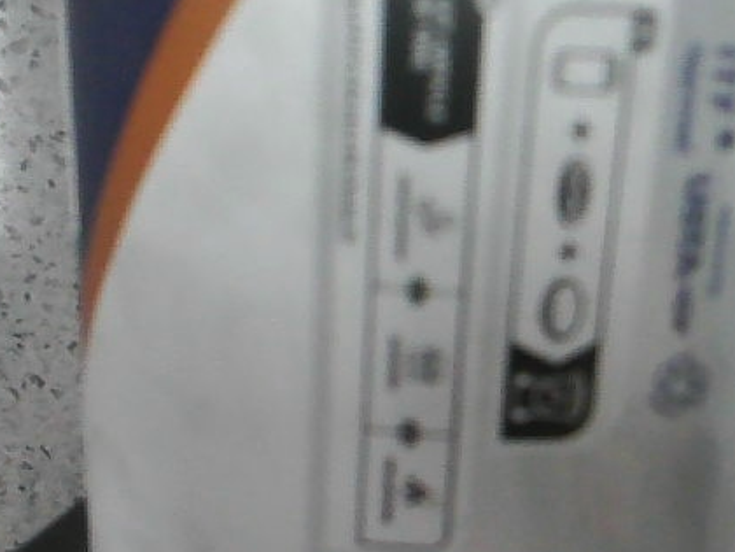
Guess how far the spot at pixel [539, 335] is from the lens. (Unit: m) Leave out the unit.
0.064
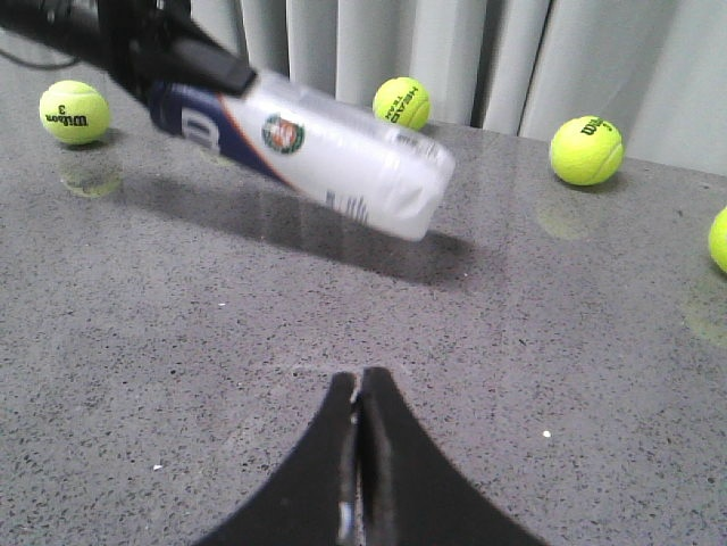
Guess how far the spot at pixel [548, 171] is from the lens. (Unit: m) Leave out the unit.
0.600
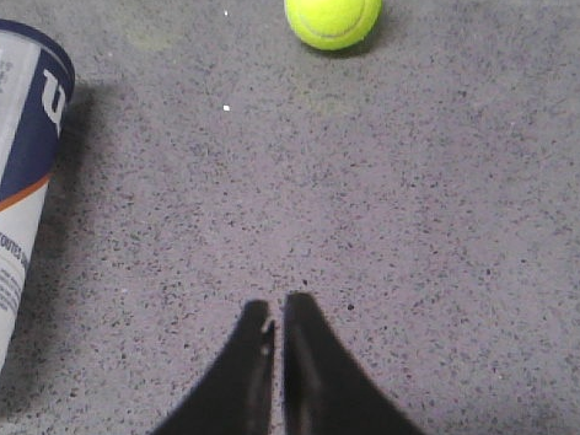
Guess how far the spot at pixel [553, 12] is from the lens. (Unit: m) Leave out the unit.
0.451
